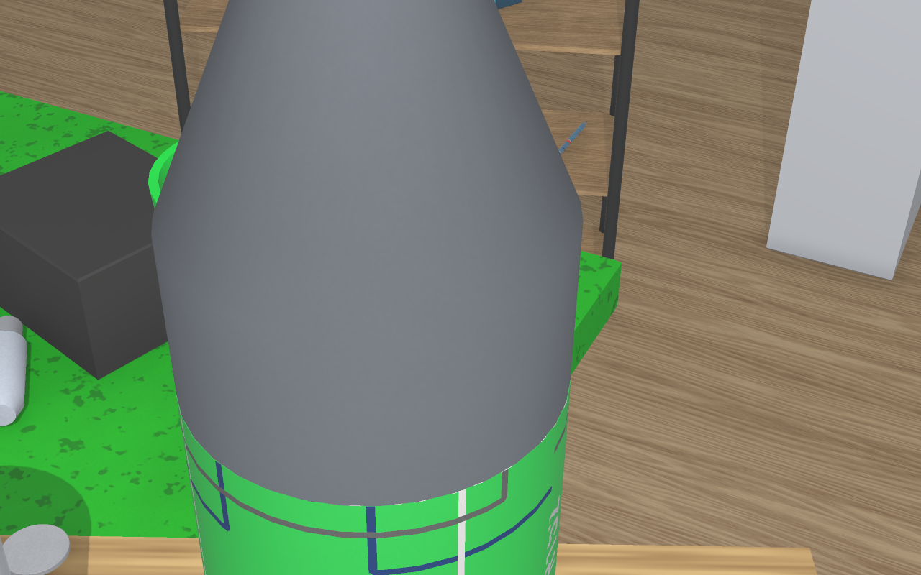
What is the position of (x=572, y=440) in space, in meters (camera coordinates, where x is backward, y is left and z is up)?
(-1.644, -0.146, -0.200)

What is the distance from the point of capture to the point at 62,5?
2772 mm

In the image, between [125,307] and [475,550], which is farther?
[125,307]

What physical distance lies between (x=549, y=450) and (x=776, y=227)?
5.975ft

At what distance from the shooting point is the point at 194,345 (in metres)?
0.210

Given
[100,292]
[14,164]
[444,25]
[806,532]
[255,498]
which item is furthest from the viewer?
[806,532]

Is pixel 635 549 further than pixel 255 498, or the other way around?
pixel 635 549

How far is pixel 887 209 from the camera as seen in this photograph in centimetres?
188.4

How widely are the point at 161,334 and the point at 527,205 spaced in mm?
318

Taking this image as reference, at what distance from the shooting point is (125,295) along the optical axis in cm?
47.0

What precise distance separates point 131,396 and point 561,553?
0.571 feet

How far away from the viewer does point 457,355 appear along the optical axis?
0.655 ft

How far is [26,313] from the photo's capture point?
1.629ft

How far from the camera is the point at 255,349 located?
0.199 metres

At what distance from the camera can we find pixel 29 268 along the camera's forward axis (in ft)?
1.558

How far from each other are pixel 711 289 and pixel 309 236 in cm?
178.1

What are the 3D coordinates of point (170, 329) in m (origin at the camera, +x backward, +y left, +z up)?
(-0.219, 0.050, -0.007)
